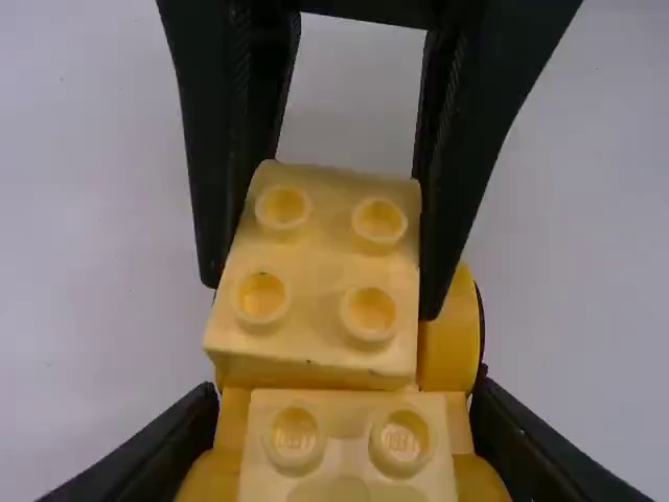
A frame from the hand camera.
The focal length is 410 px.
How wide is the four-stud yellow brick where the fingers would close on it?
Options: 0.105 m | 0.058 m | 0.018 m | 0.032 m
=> 0.032 m
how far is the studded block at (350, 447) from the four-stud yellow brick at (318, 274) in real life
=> 0.026 m
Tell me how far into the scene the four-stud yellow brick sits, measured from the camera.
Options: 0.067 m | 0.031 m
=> 0.067 m
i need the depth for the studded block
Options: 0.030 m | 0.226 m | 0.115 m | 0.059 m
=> 0.059 m
